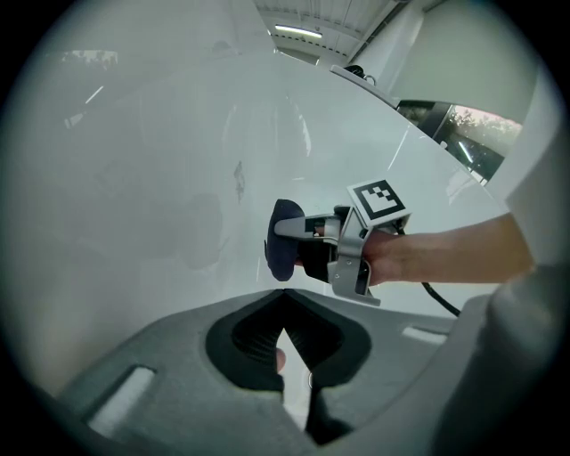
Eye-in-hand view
Point (278, 240) is at a depth of 8.7 inches.
The estimated depth of point (404, 247) from the camera is 5.0 inches.
Seen from the camera, point (279, 222) lies at a depth of 8.8 inches.
Point (320, 231) sits 7.1 inches from the camera.
